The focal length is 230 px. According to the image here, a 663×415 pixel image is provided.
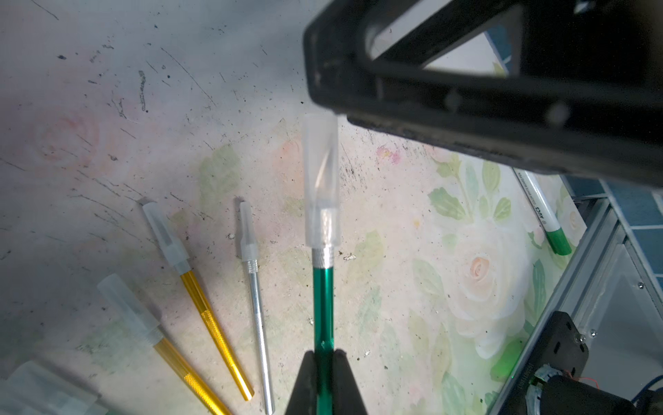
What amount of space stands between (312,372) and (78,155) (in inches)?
7.13

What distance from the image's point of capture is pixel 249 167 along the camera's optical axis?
17.8 cm

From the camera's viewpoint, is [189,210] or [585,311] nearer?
[189,210]

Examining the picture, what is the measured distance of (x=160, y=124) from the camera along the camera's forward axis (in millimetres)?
159

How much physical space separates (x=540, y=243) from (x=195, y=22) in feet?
1.389

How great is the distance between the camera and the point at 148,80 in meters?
0.159

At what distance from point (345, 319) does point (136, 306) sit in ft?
0.473

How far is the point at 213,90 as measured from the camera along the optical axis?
173 millimetres

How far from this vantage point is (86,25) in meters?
0.150

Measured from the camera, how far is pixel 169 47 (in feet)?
0.543

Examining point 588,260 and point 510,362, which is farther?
point 588,260

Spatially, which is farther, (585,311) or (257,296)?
(585,311)

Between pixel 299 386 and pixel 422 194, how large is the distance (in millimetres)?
207

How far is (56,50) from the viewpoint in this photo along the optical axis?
0.143 metres

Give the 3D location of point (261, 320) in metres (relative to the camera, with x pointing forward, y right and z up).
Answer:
(0.170, -0.046, -0.069)

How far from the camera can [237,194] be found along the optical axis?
0.173 meters

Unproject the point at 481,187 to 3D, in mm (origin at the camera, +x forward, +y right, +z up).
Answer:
(266, 179, 35)

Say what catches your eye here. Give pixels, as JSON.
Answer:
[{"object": "translucent cap", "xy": [320, 179]}, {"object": "green-handled knife", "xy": [323, 305]}]
